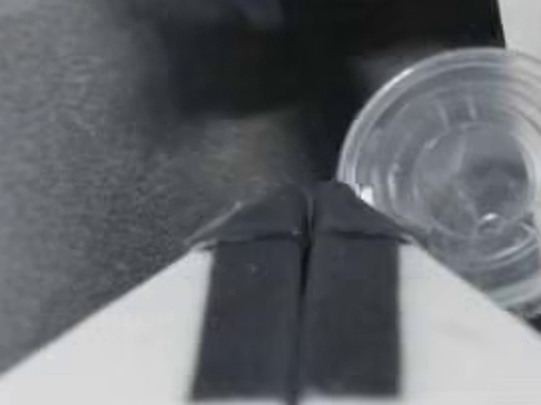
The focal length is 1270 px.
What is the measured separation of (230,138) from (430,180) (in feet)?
0.14

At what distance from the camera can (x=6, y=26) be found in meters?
0.27

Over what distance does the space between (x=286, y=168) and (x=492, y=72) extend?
43 mm

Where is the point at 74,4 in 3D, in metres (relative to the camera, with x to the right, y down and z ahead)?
(-0.041, -0.041, 0.266)

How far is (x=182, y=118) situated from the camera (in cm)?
25.3

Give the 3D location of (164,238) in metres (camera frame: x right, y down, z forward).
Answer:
(-0.020, 0.007, 0.246)

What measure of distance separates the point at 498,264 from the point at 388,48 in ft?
0.17

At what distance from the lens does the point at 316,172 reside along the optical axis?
0.24 meters

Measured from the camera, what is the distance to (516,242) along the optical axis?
22.4 centimetres

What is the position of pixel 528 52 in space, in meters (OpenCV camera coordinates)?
(0.049, -0.028, 0.240)

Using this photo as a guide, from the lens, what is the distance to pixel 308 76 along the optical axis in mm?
249

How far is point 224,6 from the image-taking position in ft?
0.84

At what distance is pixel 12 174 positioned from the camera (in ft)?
0.85

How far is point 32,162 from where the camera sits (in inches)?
10.14

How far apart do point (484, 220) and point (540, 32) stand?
0.04 meters

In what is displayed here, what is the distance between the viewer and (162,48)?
25.8 centimetres
